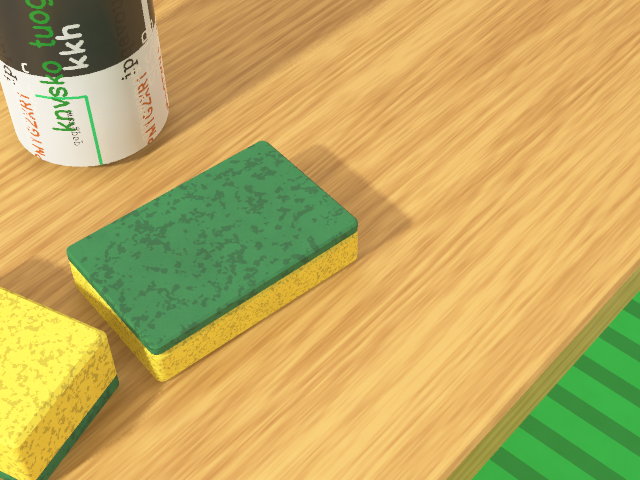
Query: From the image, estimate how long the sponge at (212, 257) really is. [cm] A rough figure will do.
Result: 10 cm
